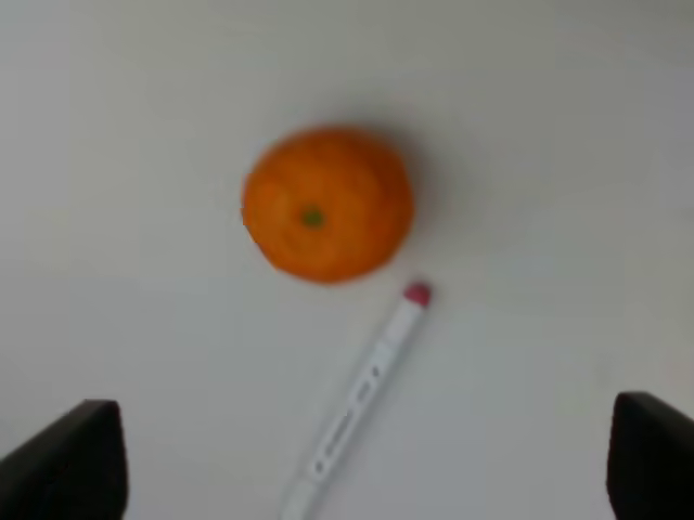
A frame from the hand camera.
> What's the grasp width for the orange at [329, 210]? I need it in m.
Probably around 0.071 m.
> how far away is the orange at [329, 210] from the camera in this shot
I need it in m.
Its depth is about 0.255 m.
